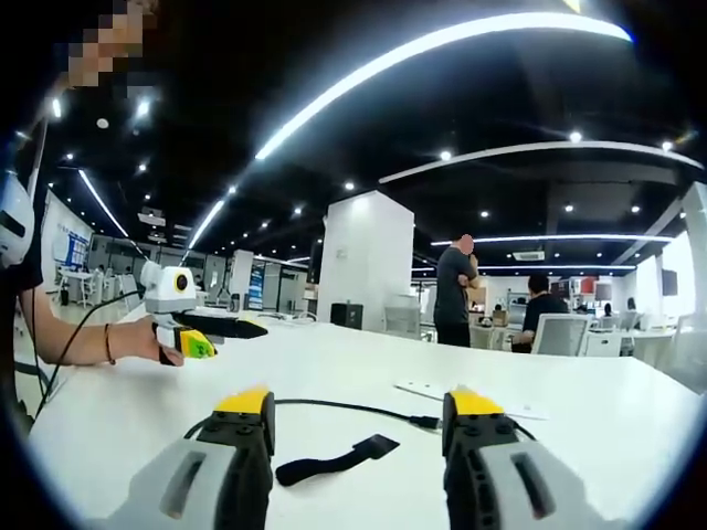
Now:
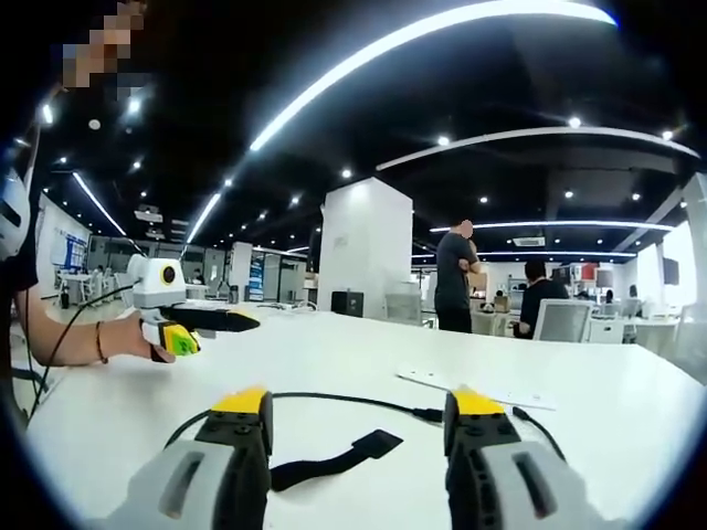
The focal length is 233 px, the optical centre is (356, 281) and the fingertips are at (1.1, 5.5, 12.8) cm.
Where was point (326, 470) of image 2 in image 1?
[329, 468]
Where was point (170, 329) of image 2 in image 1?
[187, 334]
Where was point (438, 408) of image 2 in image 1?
[434, 416]
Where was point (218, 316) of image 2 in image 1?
[227, 323]
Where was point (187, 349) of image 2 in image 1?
[204, 352]
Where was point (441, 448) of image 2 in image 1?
[438, 450]
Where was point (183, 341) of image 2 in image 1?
[201, 345]
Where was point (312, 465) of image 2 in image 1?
[316, 463]
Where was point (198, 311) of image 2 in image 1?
[208, 318]
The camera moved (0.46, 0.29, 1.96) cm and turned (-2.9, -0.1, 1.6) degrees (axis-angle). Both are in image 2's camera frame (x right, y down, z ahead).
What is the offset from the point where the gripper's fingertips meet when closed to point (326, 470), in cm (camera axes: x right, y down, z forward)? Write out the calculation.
In image 1: (329, 468)
Lens distortion: significant, but it mostly cancels in the depth
With the camera's turn undone = (329, 468) rotated by (2.9, 0.1, -1.6) degrees = (335, 450)
Parallax in y = 450 - 470 = -20 px
Pixels from centre = 450 - 281 = 169 px
Depth = (focal length * move down - pixels from centre * move ahead) / parallax = (233 * 0.29 - 169 * 1.96) / (-20) = (67.57 - 331.24) / (-20) = -263.67 / (-20) = 13.2 cm
Right of the camera ≈ -2.3 cm
Down from the camera ≈ 14.3 cm
From the fingertips = (right, down, depth) - fingertips = (-2.3, 14.3, 13.2) - (1.1, 5.5, 12.8) = (-3.4, 8.8, 0.4) cm
If I closed now, would that point be between the fingertips? no
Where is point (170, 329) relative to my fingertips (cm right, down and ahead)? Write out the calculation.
In image 1: (187, 334)
Lens distortion: too large to triangulate
Depth by eye ≈ 16.4 cm
Right of the camera ≈ -17.4 cm
Down from the camera ≈ 4.5 cm
From the fingertips = (right, down, depth) - fingertips = (-17.4, 4.5, 16.4) - (1.1, 5.5, 12.8) = (-18.5, -1.0, 3.6) cm
If I closed now, would that point be between the fingertips? no
